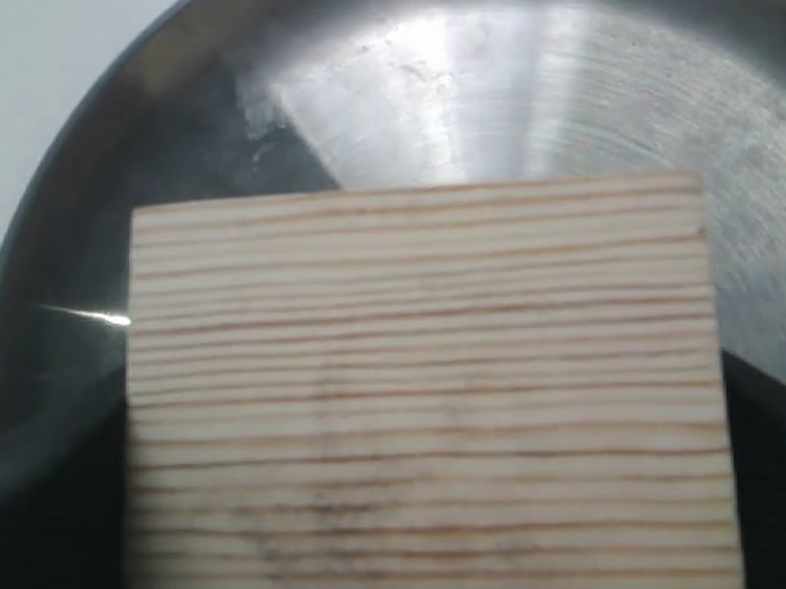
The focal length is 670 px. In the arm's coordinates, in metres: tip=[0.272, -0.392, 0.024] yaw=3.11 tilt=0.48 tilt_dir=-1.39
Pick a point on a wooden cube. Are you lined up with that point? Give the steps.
Wooden cube: pixel (429, 392)
Going straight down, the gripper lands at: (435, 416)
Error right in the picture ~ 0.004 m
Error up in the picture ~ 0.009 m
Picture right, in the arm's axes = (cos(yaw), sin(yaw)) = (cos(3.11), sin(3.11)) = (-1.000, 0.032)
Picture up, in the arm's axes = (-sin(yaw), cos(yaw)) = (-0.032, -1.000)
Move = error right * picture right + error up * picture up = 0.004 * (-1.000, 0.032) + 0.009 * (-0.032, -1.000) = (-0.004, -0.009) m
Target = tip + move = (0.272, -0.392) + (-0.004, -0.009) = (0.268, -0.401) m
Length of the move = sqrt((-0.004)**2 + (-0.009)**2) = 0.010 m
Lined up (within 0.02 m)? 0.010 < 0.02, so yes
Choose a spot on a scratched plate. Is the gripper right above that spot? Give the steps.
Scratched plate: pixel (537, 78)
Going straight down, the gripper lands at: (435, 416)
Error right in the picture ~ 0.023 m
Error up in the picture ~ 0.079 m
Picture right, in the arm's axes = (cos(yaw), sin(yaw)) = (cos(3.11), sin(3.11)) = (-1.000, 0.032)
Picture up, in the arm's axes = (-sin(yaw), cos(yaw)) = (-0.032, -1.000)
Move = error right * picture right + error up * picture up = 0.023 * (-1.000, 0.032) + 0.079 * (-0.032, -1.000) = (-0.026, -0.078) m
Target = tip + move = (0.272, -0.392) + (-0.026, -0.078) = (0.246, -0.470) m
Length of the move = sqrt((-0.026)**2 + (-0.078)**2) = 0.082 m
Lined up (within 0.02 m)? 0.082 >= 0.02, so no
